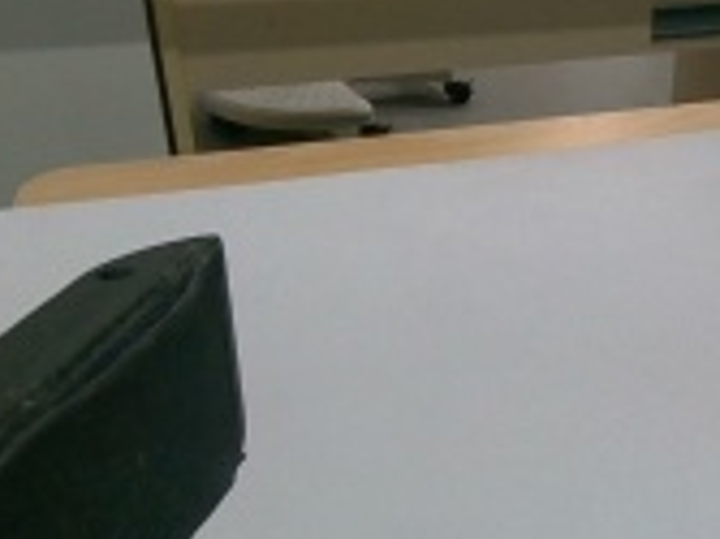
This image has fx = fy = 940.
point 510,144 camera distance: 0.520 m
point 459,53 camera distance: 1.529 m
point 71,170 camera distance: 0.528 m
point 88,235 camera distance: 0.415 m
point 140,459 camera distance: 0.080 m
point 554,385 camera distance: 0.298 m
